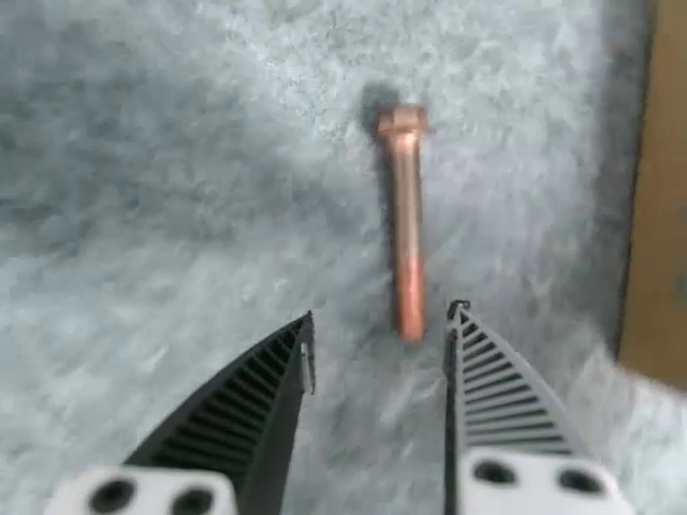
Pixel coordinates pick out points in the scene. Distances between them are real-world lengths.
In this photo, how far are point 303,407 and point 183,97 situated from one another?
110 millimetres

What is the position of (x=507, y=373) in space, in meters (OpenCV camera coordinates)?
(0.034, 0.024, 0.101)

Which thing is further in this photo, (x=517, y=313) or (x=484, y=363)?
(x=517, y=313)

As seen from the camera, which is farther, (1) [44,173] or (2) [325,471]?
(2) [325,471]

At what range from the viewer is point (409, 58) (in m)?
0.17

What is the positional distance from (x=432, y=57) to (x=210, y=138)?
0.09m

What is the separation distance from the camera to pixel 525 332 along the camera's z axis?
187mm

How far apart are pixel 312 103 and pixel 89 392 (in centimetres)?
11.6

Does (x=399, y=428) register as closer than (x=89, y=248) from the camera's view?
No

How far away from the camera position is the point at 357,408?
17.1 cm

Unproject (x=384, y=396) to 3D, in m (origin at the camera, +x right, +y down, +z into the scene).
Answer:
(0.015, 0.050, 0.174)

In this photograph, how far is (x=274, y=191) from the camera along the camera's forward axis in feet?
0.53

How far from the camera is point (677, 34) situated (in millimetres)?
187

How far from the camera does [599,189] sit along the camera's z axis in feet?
0.64

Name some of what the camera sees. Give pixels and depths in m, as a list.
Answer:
- grey tabletop (161,161): 0.153 m

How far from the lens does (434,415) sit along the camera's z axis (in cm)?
17.8

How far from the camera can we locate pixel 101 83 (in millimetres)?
149

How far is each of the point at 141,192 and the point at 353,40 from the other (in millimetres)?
88
